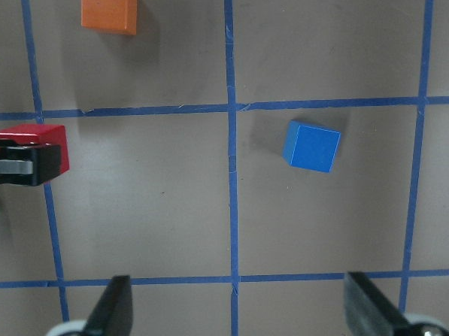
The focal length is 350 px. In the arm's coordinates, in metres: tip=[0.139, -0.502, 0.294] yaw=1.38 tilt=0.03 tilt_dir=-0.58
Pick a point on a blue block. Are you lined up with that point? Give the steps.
Blue block: at (310, 146)
Spot straight below the gripper: (222, 167)
Gap right in the image ≈ 0.100 m
Gap up in the image ≈ 0.032 m
Image right, in the arm's axes = (cos(yaw), sin(yaw)) = (cos(1.38), sin(1.38)) = (0.190, 0.982)
Image up, in the arm's axes = (-sin(yaw), cos(yaw)) = (-0.982, 0.190)
Move = gap right × image right + gap up × image up = 0.100 × (0.190, 0.982) + 0.032 × (-0.982, 0.190) = (-0.012, 0.104) m
Goal = tip + move = (0.139, -0.502) + (-0.012, 0.104) = (0.127, -0.398) m
Distance to move = √((-0.012)² + 0.104²) = 0.105 m
Lined up (within 0.02 m)? 0.105 ≥ 0.02, so no
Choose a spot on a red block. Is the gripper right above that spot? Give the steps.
Red block: at (26, 134)
Spot straight below the gripper: (222, 167)
Gap right in the image ≈ -0.177 m
Gap up in the image ≈ 0.056 m
Image right, in the arm's axes = (cos(yaw), sin(yaw)) = (cos(1.38), sin(1.38)) = (0.190, 0.982)
Image up, in the arm's axes = (-sin(yaw), cos(yaw)) = (-0.982, 0.190)
Move = gap right × image right + gap up × image up = -0.177 × (0.190, 0.982) + 0.056 × (-0.982, 0.190) = (-0.089, -0.163) m
Goal = tip + move = (0.139, -0.502) + (-0.089, -0.163) = (0.050, -0.665) m
Distance to move = √((-0.089)² + (-0.163)²) = 0.186 m
Lined up (within 0.02 m)? 0.186 ≥ 0.02, so no
